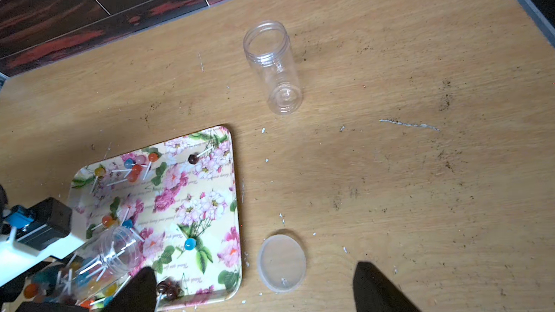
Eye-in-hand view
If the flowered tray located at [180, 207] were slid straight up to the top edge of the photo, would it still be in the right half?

no

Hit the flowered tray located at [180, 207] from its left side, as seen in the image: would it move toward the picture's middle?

yes

